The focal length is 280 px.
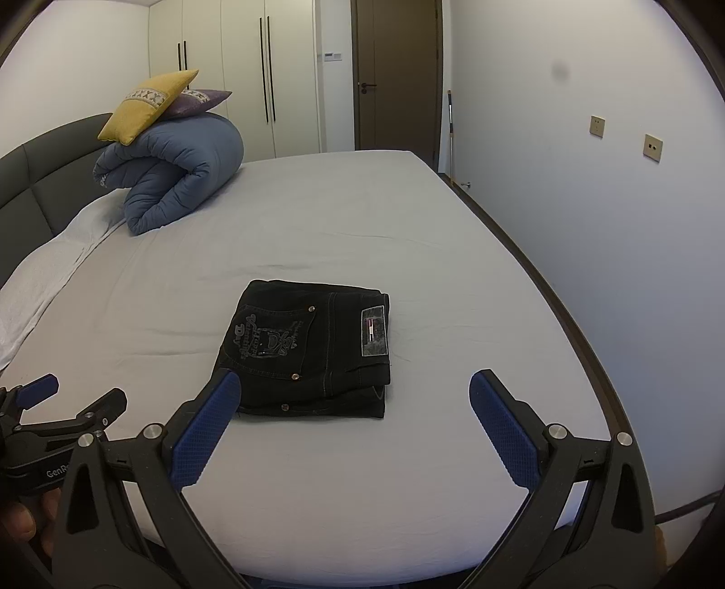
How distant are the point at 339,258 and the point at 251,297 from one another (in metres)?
0.209

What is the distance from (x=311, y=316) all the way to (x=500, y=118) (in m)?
2.116

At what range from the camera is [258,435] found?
11.72 inches

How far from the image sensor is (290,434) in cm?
30.1

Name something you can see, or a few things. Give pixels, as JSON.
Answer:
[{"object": "wall", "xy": [611, 226]}, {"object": "pants", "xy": [313, 350]}]

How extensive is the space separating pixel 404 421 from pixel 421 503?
0.104 meters

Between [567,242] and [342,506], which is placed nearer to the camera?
[342,506]

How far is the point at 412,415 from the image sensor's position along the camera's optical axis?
0.316 meters

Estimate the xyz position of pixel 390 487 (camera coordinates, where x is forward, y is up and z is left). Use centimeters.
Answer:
(25.0, -19.9, -3.5)

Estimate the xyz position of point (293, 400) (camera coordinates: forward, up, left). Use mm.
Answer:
(318, -121, 78)

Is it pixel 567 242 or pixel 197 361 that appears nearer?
pixel 197 361

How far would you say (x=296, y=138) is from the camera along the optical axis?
223.0 cm

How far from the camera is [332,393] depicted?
12.64 inches

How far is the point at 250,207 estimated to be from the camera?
0.869m

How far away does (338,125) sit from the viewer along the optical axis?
229.6cm

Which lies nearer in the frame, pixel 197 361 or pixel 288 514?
pixel 288 514

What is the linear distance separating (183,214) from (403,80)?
2.374 metres

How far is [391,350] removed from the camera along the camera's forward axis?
0.395 meters
